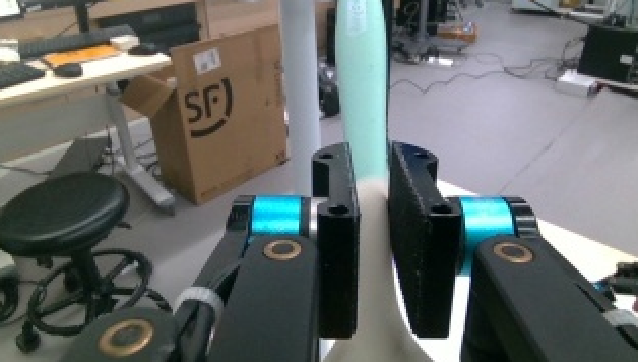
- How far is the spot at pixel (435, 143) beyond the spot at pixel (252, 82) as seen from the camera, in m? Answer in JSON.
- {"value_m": 0.54}
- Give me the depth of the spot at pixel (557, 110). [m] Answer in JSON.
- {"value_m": 2.69}
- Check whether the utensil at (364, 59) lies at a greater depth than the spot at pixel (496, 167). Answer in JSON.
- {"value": false}
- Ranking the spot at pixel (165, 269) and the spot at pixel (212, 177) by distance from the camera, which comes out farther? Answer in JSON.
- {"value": "spot at pixel (212, 177)"}
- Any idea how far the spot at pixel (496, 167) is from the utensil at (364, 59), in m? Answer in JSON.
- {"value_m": 2.17}
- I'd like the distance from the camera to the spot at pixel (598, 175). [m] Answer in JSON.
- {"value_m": 2.06}
